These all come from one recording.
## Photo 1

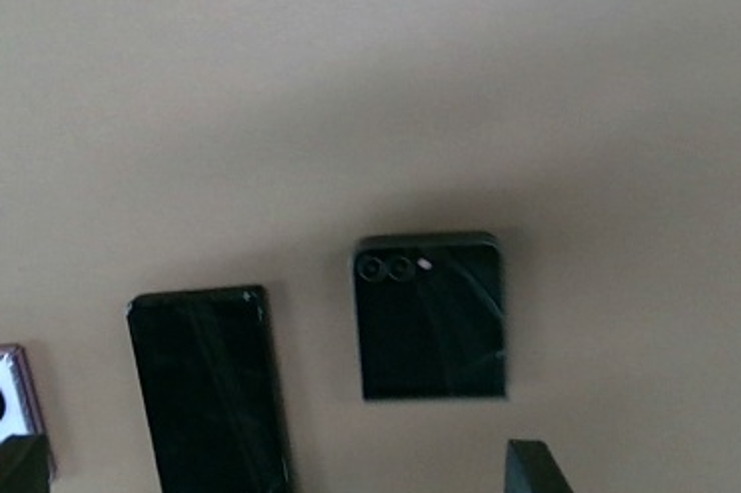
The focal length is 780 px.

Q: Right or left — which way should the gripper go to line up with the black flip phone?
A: left
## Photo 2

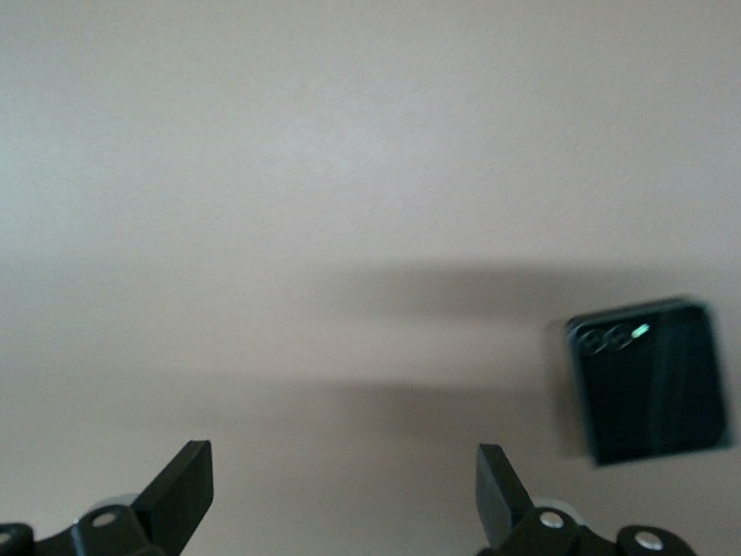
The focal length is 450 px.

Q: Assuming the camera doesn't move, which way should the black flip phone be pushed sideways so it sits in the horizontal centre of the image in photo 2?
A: left
